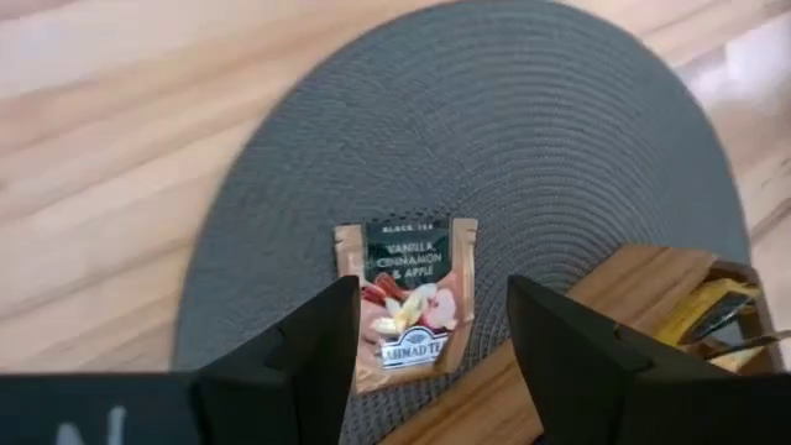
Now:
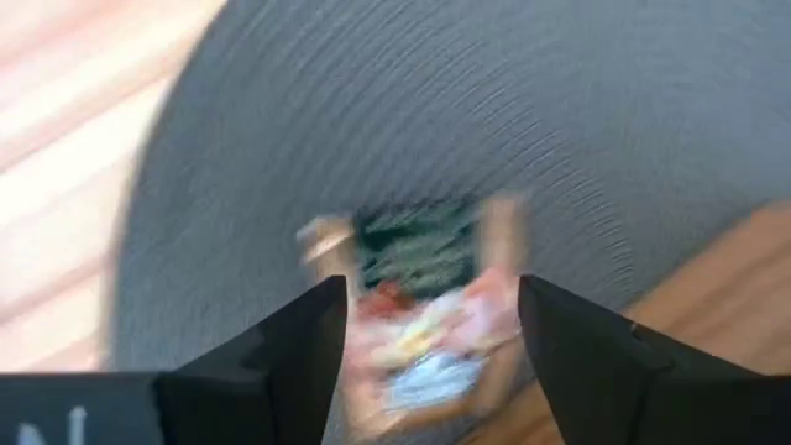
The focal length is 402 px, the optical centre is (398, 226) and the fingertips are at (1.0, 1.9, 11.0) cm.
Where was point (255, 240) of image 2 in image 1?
[298, 239]
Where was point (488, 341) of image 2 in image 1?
[452, 322]
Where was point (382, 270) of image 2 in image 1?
[381, 265]
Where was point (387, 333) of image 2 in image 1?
[382, 312]
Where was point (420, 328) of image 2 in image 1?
[405, 309]
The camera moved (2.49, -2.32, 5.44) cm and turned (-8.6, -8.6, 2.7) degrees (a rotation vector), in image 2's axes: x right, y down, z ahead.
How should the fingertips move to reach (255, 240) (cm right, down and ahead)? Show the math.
Same point in image 1: (298, 239)
Lens distortion: small
With the camera's turn undone = (298, 239) rotated by (8.6, 8.6, -2.7) degrees = (359, 182)
Parallax in x = 359 - 255 = 104 px
Pixels from centre = 359 - 398 = -39 px
Depth = (focal length * move right - pixels from centre * move ahead) / parallax = (402 * 2.49 - (-39) * 5.44) / 104 = (1000.98 - (-212.16)) / 104 = 1213.14 / 104 = 11.7 cm
Right of the camera = (x - centre x) * depth / focal length = (255 - 398) * 11.7 / 402 = -4.2 cm
Down from the camera = (y - centre y) * depth / focal length = (240 - 226) * 11.7 / 402 = 0.4 cm
From the fingertips = (right, down, depth) - fingertips = (-4.2, 0.4, 11.7) - (1.0, 1.9, 11.0) = (-5.2, -1.5, 0.7) cm
Between the fingers? no
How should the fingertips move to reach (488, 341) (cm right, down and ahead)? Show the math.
Same point in image 1: (452, 322)
Lens distortion: small
With the camera's turn undone = (452, 322) rotated by (8.6, 8.6, -2.7) degrees = (516, 258)
Parallax in y = 258 - 341 = -83 px
Pixels from centre = 258 - 226 = 32 px
Depth = (focal length * move down - pixels from centre * move ahead) / parallax = (402 * (-2.32) - 32 * 5.44) / (-83) = (-932.64 - 174.08) / (-83) = -1106.72 / (-83) = 13.3 cm
Right of the camera = (x - centre x) * depth / focal length = (488 - 398) * 13.3 / 402 = 3.0 cm
Down from the camera = (y - centre y) * depth / focal length = (341 - 226) * 13.3 / 402 = 3.8 cm
From the fingertips = (right, down, depth) - fingertips = (3.0, 3.8, 13.3) - (1.0, 1.9, 11.0) = (2.0, 1.9, 2.3) cm
Between the fingers? no
